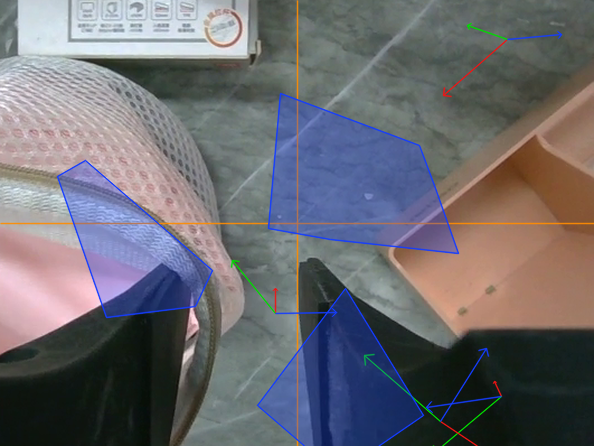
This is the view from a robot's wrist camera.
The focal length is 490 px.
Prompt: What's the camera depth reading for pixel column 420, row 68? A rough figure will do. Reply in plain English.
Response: Its depth is about 254 millimetres.

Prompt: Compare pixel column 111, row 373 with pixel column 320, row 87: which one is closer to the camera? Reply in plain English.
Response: Pixel column 111, row 373 is nearer the lens.

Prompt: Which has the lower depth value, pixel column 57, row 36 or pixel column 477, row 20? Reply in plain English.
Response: Pixel column 57, row 36 is nearer the lens.

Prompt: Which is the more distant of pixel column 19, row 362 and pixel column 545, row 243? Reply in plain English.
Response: I think pixel column 545, row 243.

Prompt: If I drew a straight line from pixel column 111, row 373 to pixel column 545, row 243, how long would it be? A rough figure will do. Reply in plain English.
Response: Roughly 244 millimetres in a straight line.

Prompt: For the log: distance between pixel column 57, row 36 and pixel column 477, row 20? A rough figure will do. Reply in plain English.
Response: About 209 millimetres apart.

